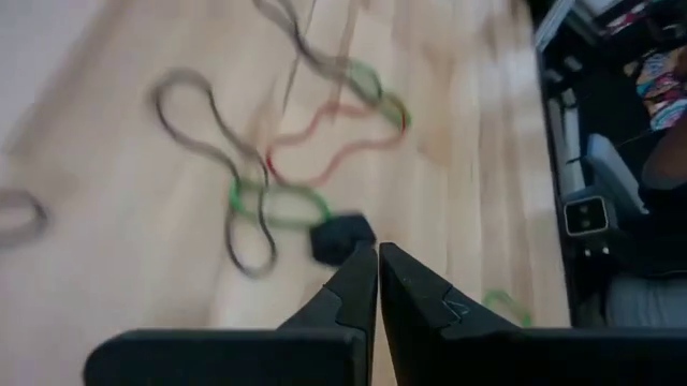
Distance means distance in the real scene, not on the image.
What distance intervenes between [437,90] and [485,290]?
0.21 m

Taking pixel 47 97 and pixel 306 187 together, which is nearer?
pixel 47 97

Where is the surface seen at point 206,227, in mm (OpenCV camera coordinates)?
(-86, 19, 212)

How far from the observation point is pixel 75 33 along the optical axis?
0.682 ft

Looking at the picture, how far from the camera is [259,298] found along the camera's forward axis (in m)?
0.21

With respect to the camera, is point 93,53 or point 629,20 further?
point 629,20

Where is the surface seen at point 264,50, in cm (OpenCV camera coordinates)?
(-6.6, -11.7, 27.8)

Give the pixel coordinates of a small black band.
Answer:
(341, 236)

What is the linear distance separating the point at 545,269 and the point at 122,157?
0.41 metres

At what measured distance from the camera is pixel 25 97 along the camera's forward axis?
0.18 meters

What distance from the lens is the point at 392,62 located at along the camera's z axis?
35.7cm

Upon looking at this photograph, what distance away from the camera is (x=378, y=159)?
305 mm

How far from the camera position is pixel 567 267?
40.6 centimetres

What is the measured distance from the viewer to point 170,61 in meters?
0.23

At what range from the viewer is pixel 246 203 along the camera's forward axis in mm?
230

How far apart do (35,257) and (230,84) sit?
155 mm

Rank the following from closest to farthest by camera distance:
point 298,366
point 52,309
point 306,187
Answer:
1. point 298,366
2. point 52,309
3. point 306,187

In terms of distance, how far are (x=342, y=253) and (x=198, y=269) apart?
0.09m
